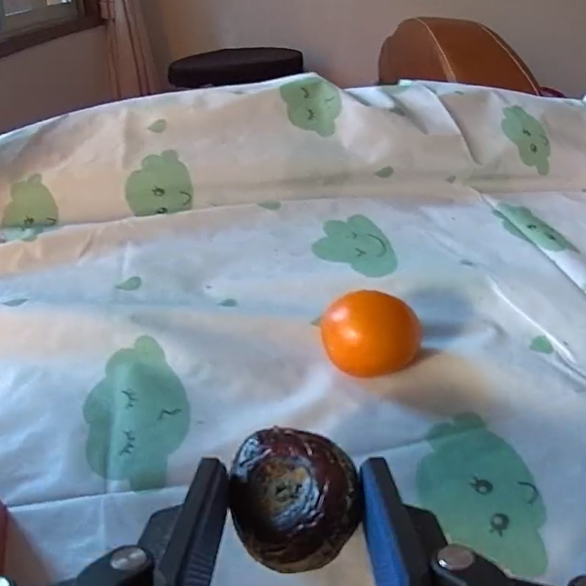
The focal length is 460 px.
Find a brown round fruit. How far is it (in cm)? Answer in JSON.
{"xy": [294, 486], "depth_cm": 11.2}
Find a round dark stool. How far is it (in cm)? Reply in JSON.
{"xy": [236, 65], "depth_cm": 159.7}
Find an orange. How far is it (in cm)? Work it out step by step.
Location: (370, 331)
Edges: (323, 342), (419, 323)
Size in the image = √((419 − 323)² + (342 − 323)²) = 98 px
Physical size ≈ 3.8 cm
Distance from the camera = focal length × physical size / size in the image = 460 × 3.8 / 98 = 17.8 cm
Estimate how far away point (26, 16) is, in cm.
119.8
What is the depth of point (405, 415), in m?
0.167
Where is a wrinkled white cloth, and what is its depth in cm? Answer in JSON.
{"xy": [93, 297], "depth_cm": 21.6}
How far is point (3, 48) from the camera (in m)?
1.079
